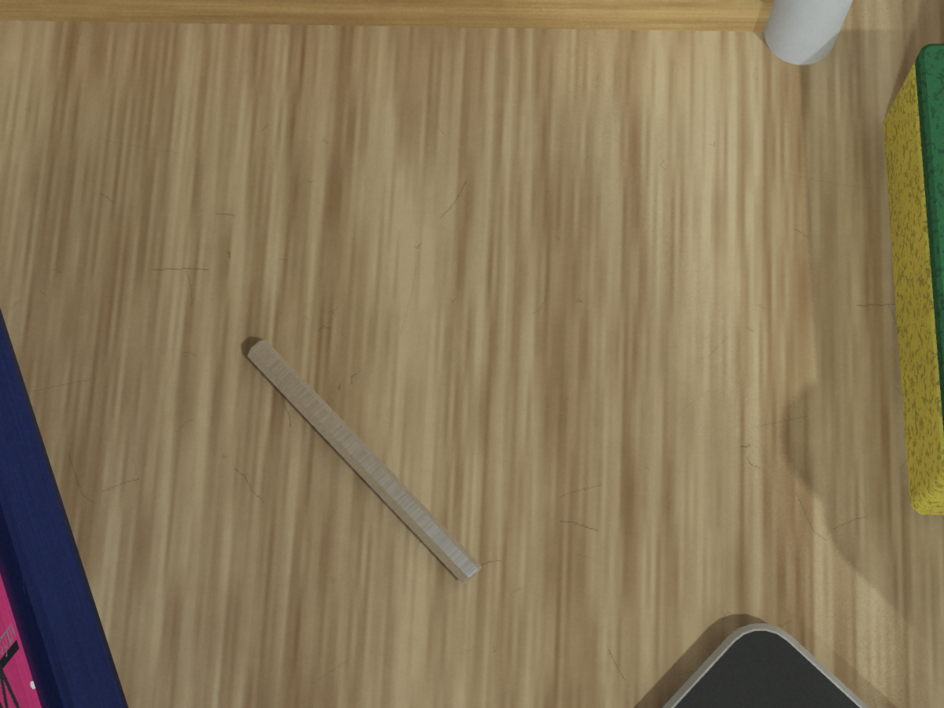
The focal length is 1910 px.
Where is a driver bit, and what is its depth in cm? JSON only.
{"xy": [364, 462], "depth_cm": 45.0}
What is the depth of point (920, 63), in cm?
44.6
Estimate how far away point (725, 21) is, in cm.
48.8
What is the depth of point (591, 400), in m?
0.461
